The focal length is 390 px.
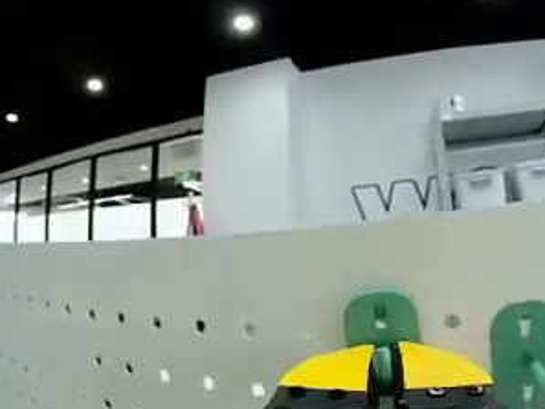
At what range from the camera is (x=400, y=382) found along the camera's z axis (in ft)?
0.305

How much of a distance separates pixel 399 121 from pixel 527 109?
0.974 m

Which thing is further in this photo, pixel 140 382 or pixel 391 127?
pixel 391 127

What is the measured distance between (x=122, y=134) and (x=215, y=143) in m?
2.074

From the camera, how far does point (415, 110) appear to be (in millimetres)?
2503

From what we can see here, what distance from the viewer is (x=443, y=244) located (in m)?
0.123

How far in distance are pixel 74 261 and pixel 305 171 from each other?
8.564ft

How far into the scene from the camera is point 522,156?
7.105 ft

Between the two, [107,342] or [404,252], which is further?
[107,342]

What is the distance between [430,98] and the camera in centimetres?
247.4

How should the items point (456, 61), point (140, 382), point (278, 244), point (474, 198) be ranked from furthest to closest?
point (456, 61) > point (474, 198) > point (140, 382) > point (278, 244)

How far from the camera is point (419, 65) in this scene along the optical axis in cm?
254.2

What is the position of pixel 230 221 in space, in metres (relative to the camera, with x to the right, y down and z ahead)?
(-0.294, 0.115, 2.672)

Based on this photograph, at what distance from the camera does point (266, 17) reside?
113.15 inches

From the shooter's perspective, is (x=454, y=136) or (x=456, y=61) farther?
(x=456, y=61)

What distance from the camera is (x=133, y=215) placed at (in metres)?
4.071

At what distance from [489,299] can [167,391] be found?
14.7 centimetres

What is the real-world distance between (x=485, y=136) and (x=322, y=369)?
2410 millimetres

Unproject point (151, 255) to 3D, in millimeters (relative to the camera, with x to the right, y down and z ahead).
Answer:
(-58, 24, 175)

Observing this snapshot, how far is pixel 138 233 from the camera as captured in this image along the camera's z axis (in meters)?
3.997

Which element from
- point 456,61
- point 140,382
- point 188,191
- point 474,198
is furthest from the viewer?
point 188,191

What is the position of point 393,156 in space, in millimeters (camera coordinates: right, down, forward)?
(815, -322, 2522)

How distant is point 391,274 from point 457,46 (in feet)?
9.545
